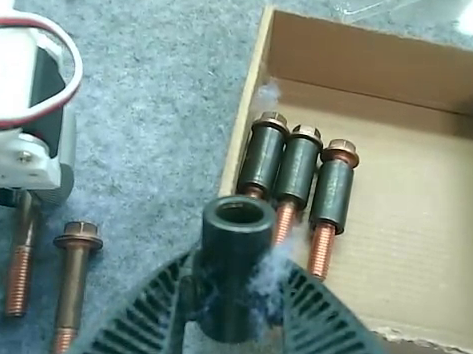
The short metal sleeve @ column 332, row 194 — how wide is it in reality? It measures about 1.7 cm.
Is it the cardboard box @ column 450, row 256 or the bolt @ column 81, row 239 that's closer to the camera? That would be the bolt.
